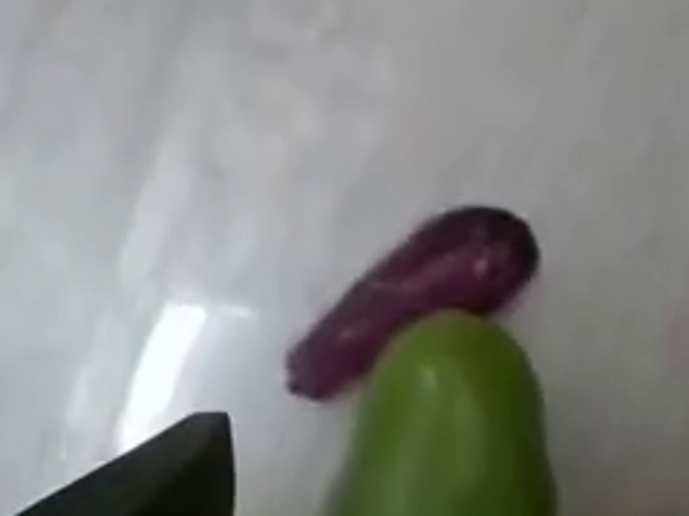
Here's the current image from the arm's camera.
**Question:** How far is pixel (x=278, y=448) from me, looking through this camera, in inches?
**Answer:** Pixel (x=278, y=448) sits about 7.9 in away.

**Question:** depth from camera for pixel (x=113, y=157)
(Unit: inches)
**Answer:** Pixel (x=113, y=157) sits about 8.3 in away.

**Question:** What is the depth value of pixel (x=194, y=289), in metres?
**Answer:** It's 0.206 m away.

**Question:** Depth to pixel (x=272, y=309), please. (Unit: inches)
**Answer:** It's about 8.1 in away.

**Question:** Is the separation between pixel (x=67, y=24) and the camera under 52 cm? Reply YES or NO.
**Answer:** YES.

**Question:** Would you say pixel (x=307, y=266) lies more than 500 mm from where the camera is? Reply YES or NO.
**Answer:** NO.

